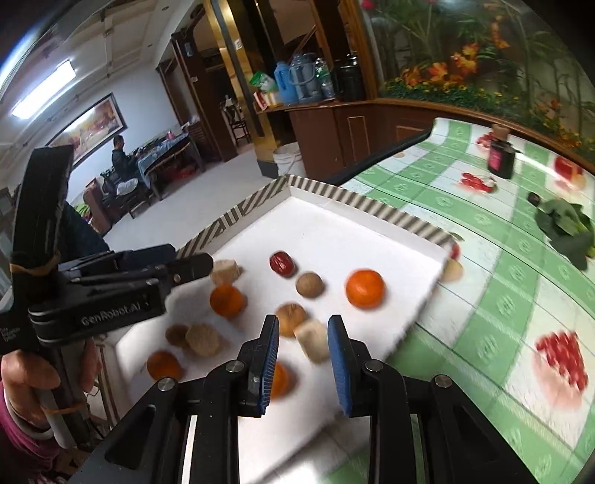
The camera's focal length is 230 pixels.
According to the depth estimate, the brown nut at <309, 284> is 0.19m from the camera.
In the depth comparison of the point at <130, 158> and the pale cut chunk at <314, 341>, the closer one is the pale cut chunk at <314, 341>.
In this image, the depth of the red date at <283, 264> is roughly 0.22m.
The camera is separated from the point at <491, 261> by 0.18m.
